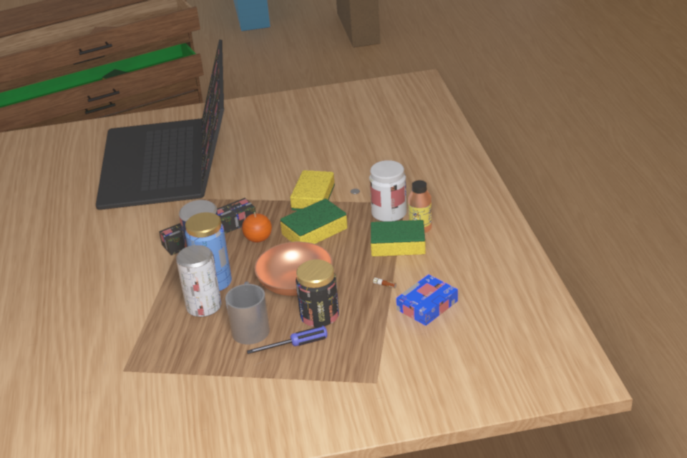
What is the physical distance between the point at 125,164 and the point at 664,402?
1.388 meters

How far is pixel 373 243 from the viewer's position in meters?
1.986

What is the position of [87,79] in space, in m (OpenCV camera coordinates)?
(-0.902, -0.526, 3.619)

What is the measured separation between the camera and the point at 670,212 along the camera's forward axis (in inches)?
121.58

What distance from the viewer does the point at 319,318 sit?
1825mm

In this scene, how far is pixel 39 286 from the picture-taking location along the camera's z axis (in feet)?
6.563

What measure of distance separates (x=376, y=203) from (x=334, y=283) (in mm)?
318

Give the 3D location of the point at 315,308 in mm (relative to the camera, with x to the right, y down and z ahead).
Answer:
(-50, 140, 1811)

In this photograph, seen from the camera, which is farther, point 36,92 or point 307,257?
point 36,92

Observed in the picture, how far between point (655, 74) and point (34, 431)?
285.7cm

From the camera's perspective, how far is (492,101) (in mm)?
3729

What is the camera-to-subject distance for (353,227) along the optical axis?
2090 mm

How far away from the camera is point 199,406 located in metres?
1.700

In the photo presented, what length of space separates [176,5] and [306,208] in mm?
1751

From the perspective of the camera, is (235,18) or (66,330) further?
(235,18)

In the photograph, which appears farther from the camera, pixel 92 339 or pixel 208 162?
pixel 208 162

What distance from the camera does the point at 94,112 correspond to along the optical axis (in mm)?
3602
